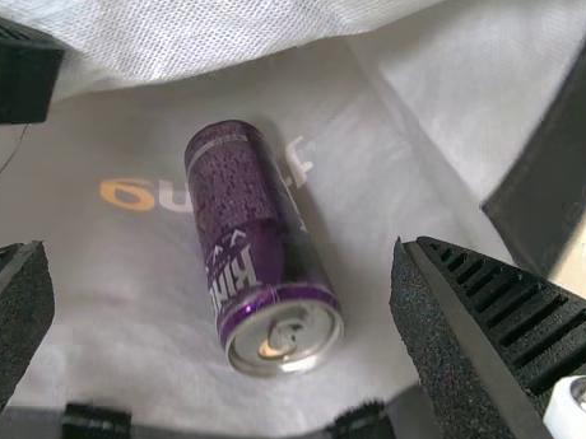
[request] Is the can located at <254, 236> in excess of 10 cm from the lens? (yes/no)
[reply] Yes.
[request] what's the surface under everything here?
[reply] Pale fabric-like material with printed lettering
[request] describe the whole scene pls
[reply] A purple drink can lies on its side on a pale, fabric-like surface, with its silver top facing the camera. The surface has partly hidden orange and white lettering on it, and more white material is bunched along the top. Black gripper parts stick in from the edges of the view.
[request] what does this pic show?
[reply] A close view from a gripper camera of a purple drink can lying on pale material with orange and white print.
